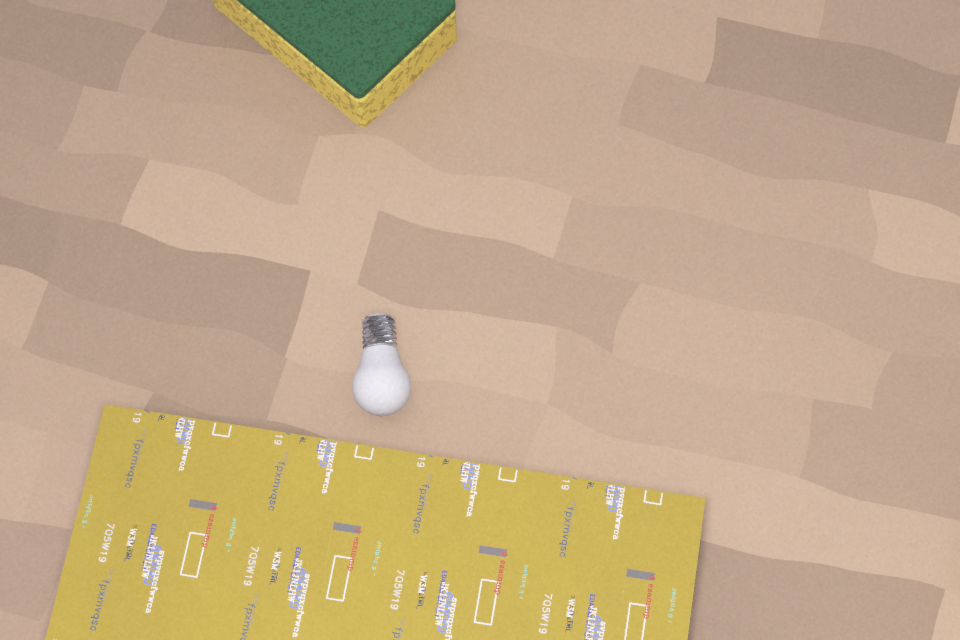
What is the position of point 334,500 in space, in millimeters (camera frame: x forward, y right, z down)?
(715, -55, 68)

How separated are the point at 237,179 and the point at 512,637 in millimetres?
232

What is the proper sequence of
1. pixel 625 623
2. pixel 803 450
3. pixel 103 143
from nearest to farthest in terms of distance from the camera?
pixel 625 623, pixel 803 450, pixel 103 143

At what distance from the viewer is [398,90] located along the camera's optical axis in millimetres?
800

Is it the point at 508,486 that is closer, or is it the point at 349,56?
the point at 508,486

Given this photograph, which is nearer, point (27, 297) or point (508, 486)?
point (508, 486)

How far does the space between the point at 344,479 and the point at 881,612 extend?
0.212 m

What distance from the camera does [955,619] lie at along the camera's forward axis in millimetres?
721

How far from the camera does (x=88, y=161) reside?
2.618 ft

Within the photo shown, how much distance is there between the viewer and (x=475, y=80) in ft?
2.657

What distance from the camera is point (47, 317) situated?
2.533 ft

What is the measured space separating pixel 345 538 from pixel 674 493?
0.412 ft

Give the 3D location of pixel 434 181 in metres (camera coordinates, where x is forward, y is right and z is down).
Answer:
(0.792, -0.019, -0.058)

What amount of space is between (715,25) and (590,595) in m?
0.266

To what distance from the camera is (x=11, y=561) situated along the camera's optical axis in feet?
2.410

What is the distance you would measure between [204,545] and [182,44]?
0.233 meters

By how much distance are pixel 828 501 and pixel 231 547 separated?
0.764ft

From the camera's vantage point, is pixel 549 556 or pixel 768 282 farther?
pixel 768 282

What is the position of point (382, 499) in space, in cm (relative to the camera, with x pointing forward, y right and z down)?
(71.4, -3.7, 6.8)

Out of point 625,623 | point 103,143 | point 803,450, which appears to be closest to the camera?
point 625,623

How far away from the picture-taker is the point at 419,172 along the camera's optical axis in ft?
2.605

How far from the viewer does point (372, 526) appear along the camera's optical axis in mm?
711

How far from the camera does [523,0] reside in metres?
0.824
